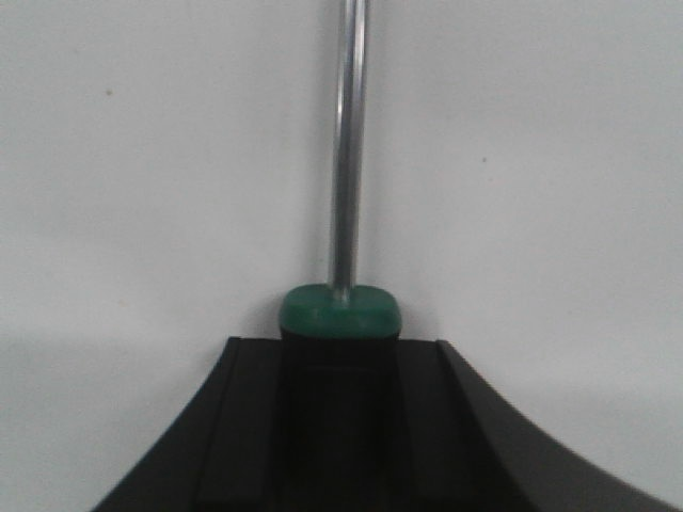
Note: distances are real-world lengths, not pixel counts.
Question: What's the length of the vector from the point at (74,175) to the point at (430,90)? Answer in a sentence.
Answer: The direct distance between the point at (74,175) and the point at (430,90) works out to 8 centimetres.

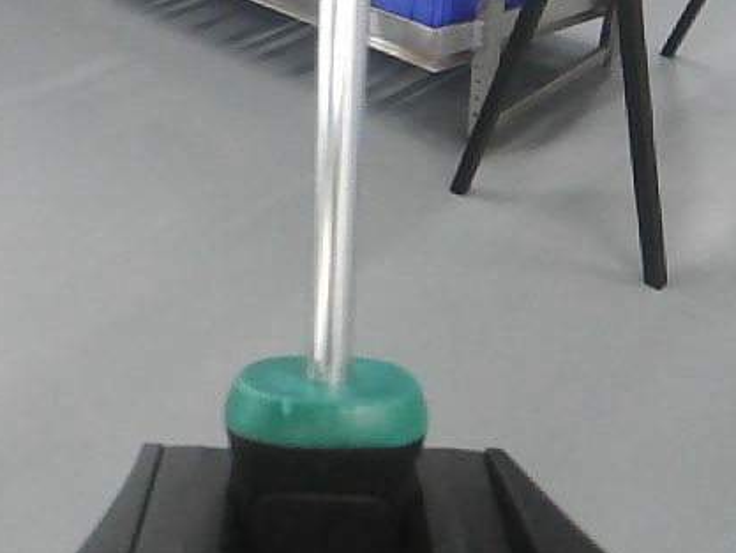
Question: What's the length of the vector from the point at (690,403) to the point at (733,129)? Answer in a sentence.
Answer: The direct distance between the point at (690,403) and the point at (733,129) works out to 105 centimetres.

